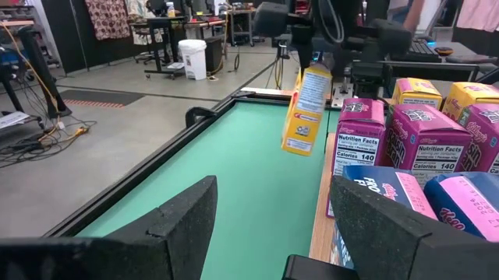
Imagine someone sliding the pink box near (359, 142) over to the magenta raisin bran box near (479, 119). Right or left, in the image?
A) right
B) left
A

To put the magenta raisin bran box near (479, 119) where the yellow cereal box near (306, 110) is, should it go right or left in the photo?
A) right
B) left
B

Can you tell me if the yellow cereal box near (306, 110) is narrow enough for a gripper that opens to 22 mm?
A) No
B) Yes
A

